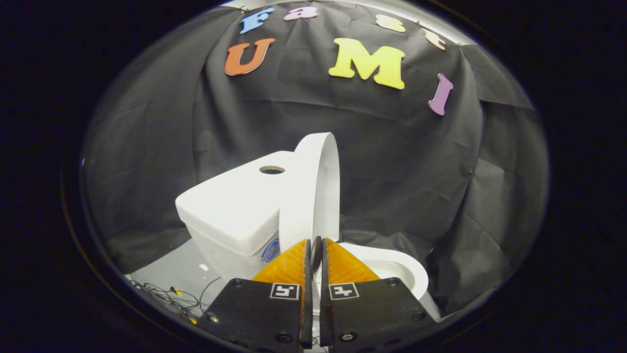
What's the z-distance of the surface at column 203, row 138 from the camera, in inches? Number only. 33.4
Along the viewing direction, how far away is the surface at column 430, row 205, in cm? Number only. 88.4
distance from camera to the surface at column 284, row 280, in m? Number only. 0.078
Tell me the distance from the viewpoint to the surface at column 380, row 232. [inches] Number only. 43.2
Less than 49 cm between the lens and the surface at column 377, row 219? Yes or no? No.
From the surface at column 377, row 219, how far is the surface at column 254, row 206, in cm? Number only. 107.8
